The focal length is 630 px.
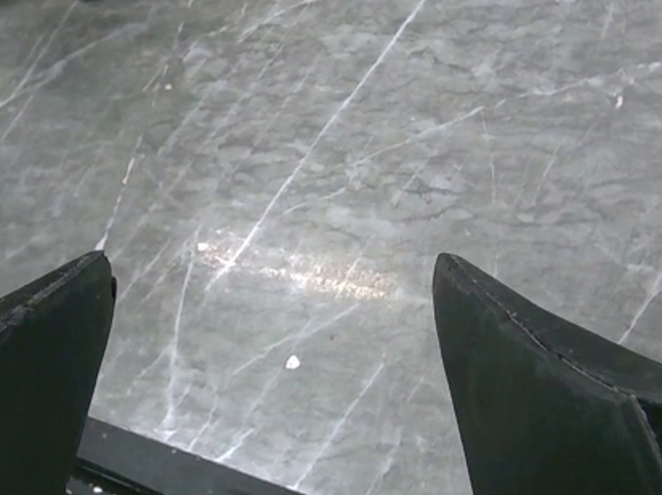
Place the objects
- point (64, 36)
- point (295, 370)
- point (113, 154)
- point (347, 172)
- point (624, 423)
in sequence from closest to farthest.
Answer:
point (624, 423) → point (295, 370) → point (347, 172) → point (113, 154) → point (64, 36)

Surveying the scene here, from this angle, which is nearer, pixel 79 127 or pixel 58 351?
pixel 58 351

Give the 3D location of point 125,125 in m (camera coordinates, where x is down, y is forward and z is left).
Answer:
(-0.099, 0.497, 0.167)

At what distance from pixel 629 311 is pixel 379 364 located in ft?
0.479

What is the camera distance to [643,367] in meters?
0.085

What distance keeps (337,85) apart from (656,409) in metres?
0.415

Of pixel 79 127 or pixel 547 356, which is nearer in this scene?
pixel 547 356

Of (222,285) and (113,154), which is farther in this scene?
(113,154)

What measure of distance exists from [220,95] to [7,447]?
41.5 cm

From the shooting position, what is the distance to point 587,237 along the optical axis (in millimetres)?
384

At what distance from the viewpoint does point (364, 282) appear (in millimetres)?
412

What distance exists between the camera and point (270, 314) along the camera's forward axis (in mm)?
423

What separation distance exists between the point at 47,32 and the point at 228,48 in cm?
19.3

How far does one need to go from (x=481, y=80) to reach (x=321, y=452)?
0.263m

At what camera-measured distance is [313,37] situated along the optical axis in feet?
1.547

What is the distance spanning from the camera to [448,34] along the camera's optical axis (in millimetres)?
443

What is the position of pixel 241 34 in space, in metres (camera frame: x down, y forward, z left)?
(-0.171, 0.491, 0.072)

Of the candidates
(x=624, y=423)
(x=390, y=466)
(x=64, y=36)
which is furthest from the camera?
(x=64, y=36)

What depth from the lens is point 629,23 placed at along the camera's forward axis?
41.1cm

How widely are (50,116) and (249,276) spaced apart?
24.4 cm

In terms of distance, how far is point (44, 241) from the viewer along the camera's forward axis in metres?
0.488

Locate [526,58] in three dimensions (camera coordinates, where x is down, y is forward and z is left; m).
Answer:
(-0.128, 0.423, -0.132)

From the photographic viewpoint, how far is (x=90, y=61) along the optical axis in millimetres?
526
